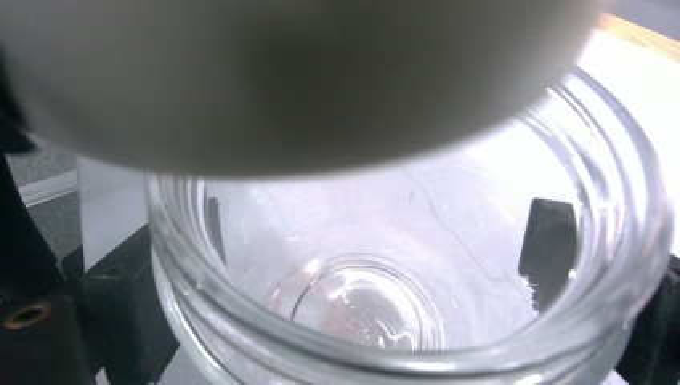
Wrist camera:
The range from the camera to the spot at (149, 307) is 2.6 inches.
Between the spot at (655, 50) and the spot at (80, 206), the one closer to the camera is the spot at (80, 206).
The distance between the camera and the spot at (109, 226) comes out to 8.3 inches.
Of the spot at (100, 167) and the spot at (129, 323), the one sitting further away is the spot at (100, 167).
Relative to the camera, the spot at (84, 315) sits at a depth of 2.4 inches.
